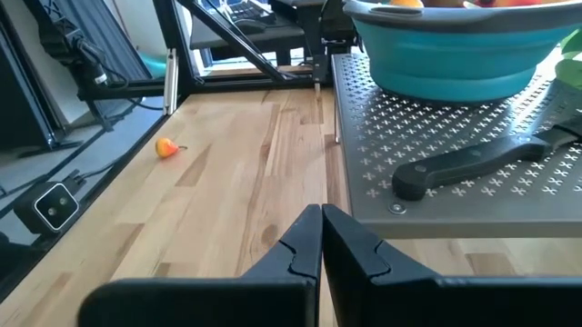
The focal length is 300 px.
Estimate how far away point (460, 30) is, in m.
0.179
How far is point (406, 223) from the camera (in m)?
0.148
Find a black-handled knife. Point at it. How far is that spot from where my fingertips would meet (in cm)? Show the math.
Where the fingertips would meet: at (325, 214), depth ≈ 10.9 cm
Black-handled knife: at (481, 163), depth ≈ 16.6 cm
Ahead = object depth − fingertip depth = 16.6 − 10.9 = 5.7 cm
Right of the fingertips ≈ 9.4 cm
Down from the fingertips ≈ -1.8 cm
Straight-line distance = √(ahead² + right² + down²) = √(5.7² + 9.4² + (-1.8)²) = 11.1 cm
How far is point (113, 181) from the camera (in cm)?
42.8
